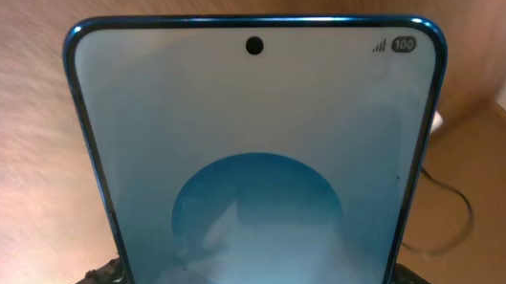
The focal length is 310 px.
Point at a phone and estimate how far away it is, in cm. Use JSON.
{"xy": [255, 115], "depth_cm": 6.7}
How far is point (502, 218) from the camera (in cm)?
77.1
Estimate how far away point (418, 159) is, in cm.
7.1
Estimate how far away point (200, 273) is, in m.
0.086
